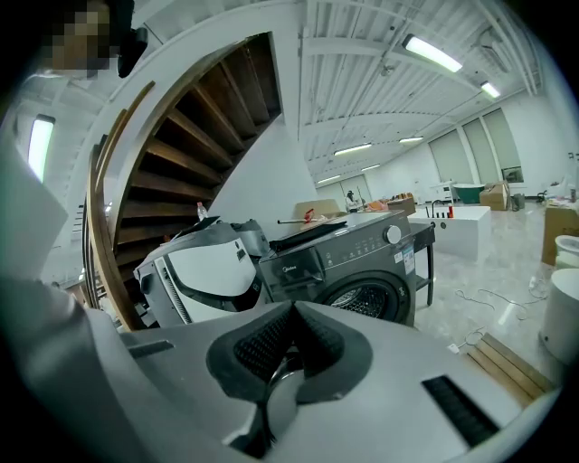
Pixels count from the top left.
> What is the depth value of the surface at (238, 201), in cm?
That's 185.8 cm.
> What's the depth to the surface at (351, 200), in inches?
Somewhere near 202.5 in.
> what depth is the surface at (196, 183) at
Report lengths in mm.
Close to 1436 mm.
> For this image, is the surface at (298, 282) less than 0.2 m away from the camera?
no
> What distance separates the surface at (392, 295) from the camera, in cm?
Approximately 48.5 cm.
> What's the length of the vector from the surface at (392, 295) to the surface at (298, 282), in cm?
The distance is about 42.0 cm.
